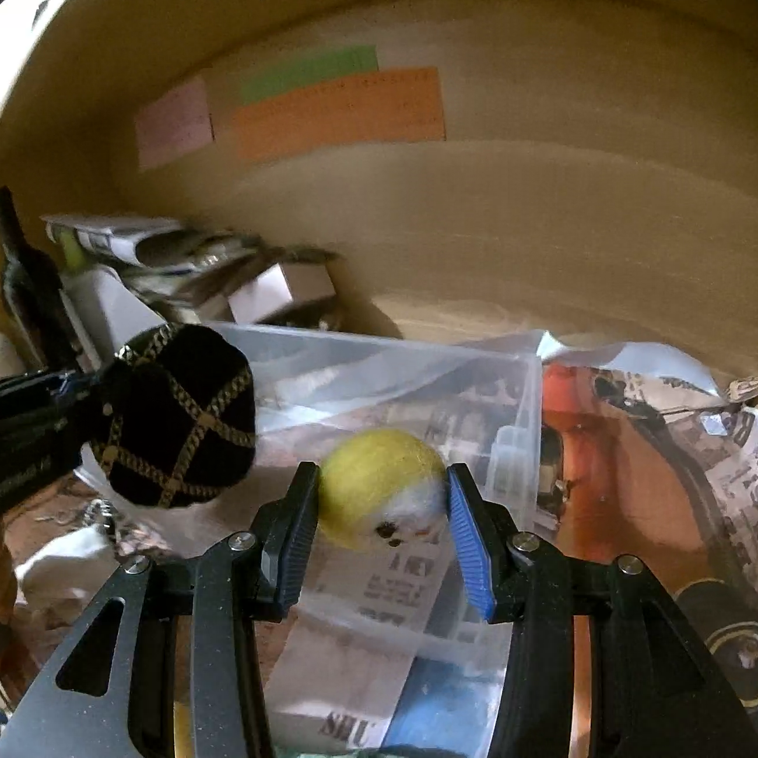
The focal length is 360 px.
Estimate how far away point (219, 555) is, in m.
0.070
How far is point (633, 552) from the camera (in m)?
0.162
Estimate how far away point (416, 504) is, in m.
0.104
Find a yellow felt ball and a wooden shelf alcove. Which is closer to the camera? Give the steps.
Yellow felt ball: pixel (382, 490), depth ~ 10.2 cm
Wooden shelf alcove: pixel (565, 232), depth ~ 23.1 cm
Depths: 10.2 < 23.1
Closer to the camera: yellow felt ball
